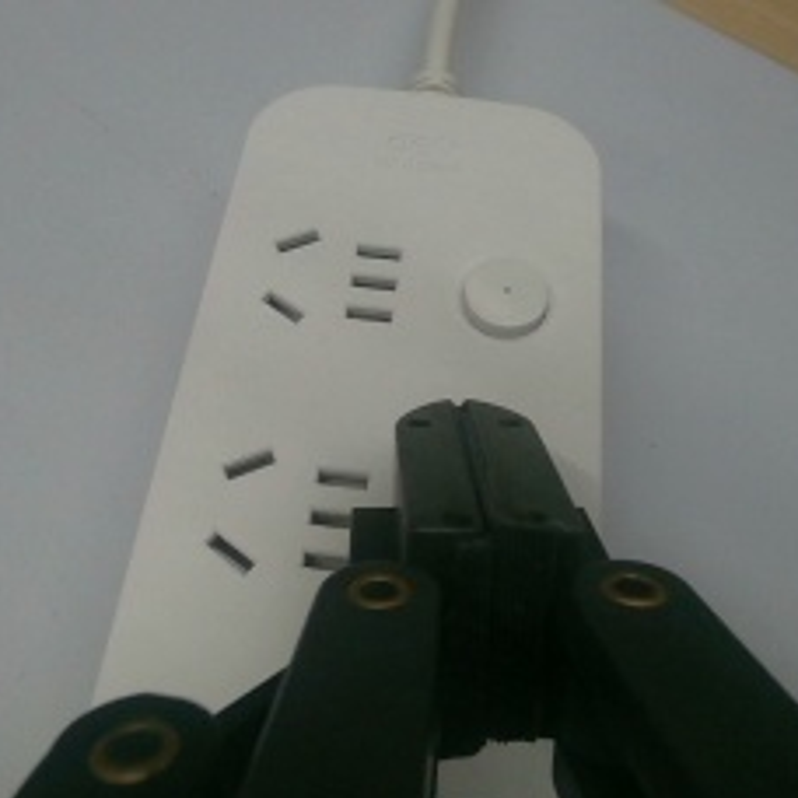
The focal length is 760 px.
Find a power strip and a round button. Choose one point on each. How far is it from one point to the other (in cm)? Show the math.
Power strip: pixel (404, 288), depth ≈ 12.8 cm
Round button: pixel (505, 288), depth ≈ 12.7 cm
Difference across the image ≈ 1.7 cm
Depth difference = 12.8 - 12.7 = 0.1 cm
Straight-line distance = sqrt(difference across the image^2 + depth difference^2) = sqrt(1.7^2 + 0.1^2) = 1.7 cm
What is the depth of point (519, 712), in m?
0.074
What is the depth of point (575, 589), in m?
0.066
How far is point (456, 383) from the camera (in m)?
0.121
